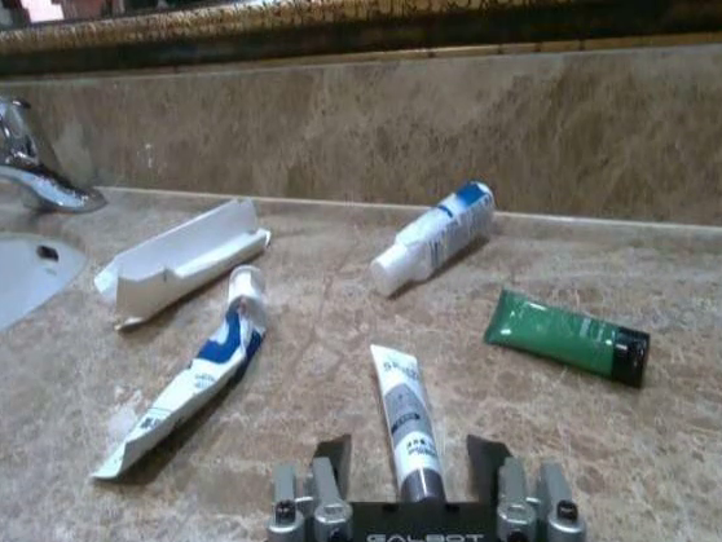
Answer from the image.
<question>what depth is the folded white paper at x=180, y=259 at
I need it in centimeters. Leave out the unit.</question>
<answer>38.0</answer>
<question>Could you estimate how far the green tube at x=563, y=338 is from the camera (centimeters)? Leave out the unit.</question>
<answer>27.0</answer>
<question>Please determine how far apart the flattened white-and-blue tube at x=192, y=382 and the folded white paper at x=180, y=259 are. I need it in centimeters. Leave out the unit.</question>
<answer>13.7</answer>
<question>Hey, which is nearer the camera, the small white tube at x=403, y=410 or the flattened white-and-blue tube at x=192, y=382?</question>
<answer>small white tube</answer>
